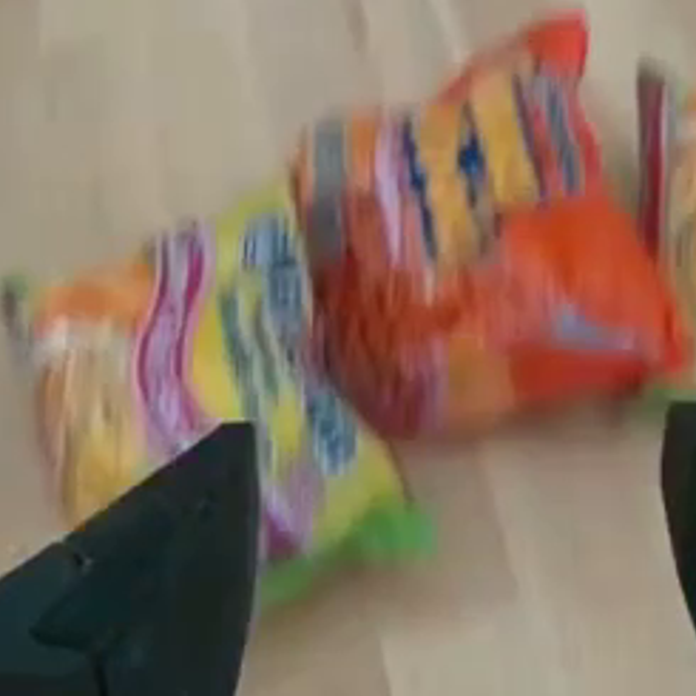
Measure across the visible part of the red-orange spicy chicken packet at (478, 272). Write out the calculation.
Real size ≈ 11.2 cm
Endpoints: (427, 102), (520, 410)
Apparent size = √((520 − 427)² + (410 − 102)²) = 322 px
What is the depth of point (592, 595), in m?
0.287
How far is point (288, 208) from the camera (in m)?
0.308
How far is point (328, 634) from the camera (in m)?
0.284
